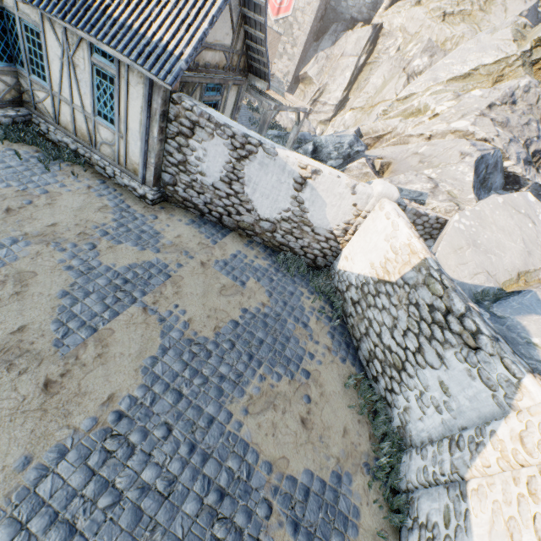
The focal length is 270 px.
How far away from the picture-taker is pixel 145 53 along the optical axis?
18.9ft

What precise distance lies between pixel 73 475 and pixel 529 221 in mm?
11518

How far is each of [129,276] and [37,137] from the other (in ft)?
18.7

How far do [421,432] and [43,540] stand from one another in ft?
19.8

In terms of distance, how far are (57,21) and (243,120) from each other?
1209 centimetres

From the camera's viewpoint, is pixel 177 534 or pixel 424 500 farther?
pixel 424 500

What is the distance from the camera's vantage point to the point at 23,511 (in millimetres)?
3320

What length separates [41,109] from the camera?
8305 mm

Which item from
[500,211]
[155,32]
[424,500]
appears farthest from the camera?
[500,211]

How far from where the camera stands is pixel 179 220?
820 cm

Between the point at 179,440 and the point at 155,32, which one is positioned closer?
the point at 179,440

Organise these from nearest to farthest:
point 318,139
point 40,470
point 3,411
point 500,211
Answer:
point 40,470
point 3,411
point 500,211
point 318,139

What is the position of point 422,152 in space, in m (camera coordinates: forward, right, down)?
(12.63, 7.09, -5.51)

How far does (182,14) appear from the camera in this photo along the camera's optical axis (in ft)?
19.2

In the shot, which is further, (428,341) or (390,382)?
(390,382)

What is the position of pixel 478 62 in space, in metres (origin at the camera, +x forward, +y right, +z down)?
(19.14, 14.74, -14.68)

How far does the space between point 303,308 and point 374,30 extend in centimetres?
3607

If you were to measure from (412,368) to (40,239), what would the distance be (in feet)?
27.9

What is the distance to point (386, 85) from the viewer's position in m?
24.5

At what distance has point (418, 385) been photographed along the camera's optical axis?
5.50 metres

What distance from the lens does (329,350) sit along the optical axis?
6875 millimetres

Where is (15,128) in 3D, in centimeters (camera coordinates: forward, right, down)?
(796, -750, -419)

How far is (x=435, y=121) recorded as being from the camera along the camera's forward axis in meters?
13.8
